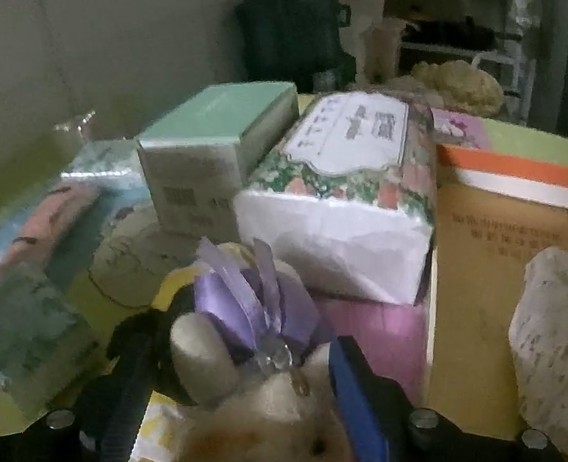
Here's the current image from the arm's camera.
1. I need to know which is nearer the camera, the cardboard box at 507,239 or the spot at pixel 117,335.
the spot at pixel 117,335
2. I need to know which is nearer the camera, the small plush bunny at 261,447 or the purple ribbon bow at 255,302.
the small plush bunny
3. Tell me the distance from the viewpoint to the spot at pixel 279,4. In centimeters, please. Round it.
84 centimeters
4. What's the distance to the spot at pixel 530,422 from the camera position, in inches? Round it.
4 inches
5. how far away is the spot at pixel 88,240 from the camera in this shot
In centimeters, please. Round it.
23 centimeters
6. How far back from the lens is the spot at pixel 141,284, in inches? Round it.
8 inches
